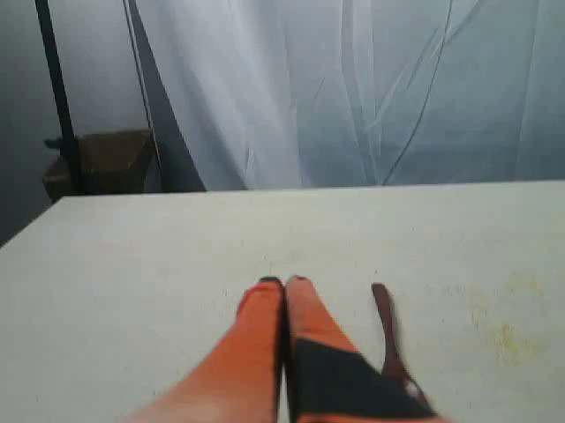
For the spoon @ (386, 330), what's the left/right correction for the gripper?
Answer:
Compared with the fingertips, the spoon @ (386, 330) sits off to the side by 0.095 m to the right.
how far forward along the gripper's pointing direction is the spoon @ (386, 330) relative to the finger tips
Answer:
The along-axis distance from the fingertips to the spoon @ (386, 330) works out to 0.230 m.
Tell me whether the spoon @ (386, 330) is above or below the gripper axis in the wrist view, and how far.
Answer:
The TCP, moving up or down in the tool frame to center on the spoon @ (386, 330), needs to go 0.188 m down.
